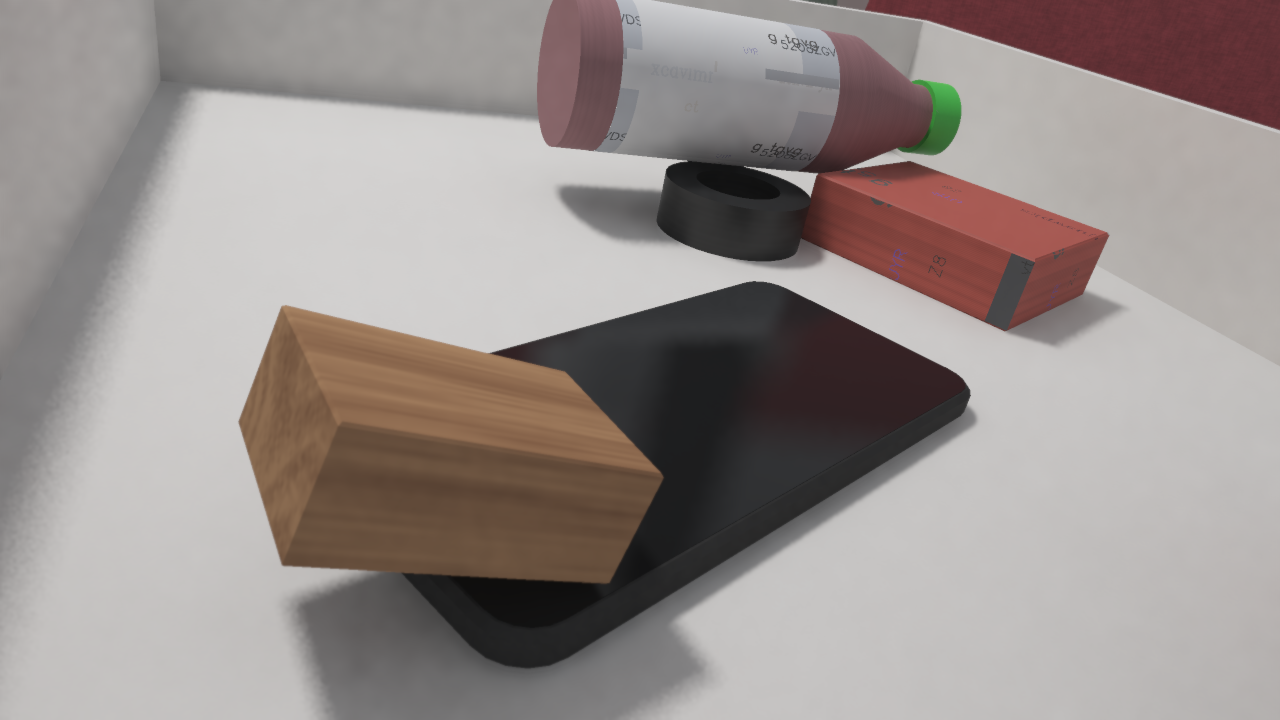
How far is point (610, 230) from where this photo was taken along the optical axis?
314mm

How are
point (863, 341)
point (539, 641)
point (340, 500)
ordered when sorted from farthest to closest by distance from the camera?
point (863, 341) > point (539, 641) > point (340, 500)

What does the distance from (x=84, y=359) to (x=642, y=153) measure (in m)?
0.197

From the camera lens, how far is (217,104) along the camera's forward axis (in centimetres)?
36.5

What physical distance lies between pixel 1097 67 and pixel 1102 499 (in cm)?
315.9

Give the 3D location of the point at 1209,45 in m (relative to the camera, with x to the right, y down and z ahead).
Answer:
(1.864, -1.029, 2.850)

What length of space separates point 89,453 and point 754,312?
6.49 inches

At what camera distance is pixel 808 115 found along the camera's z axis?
0.322 m

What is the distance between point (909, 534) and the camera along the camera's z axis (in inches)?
7.21

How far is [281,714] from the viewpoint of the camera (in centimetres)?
12.1

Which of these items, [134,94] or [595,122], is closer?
[595,122]

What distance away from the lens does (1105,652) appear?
0.161m

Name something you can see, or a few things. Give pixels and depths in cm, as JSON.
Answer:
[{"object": "block", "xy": [435, 458], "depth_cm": 11.2}]

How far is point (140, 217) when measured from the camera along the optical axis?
255mm

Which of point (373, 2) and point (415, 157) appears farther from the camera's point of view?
point (373, 2)

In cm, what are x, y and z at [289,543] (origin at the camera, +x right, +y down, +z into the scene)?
(-4.3, 2.3, 10.7)

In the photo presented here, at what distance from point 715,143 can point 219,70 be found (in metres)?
0.230

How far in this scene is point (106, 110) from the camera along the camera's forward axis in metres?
0.275
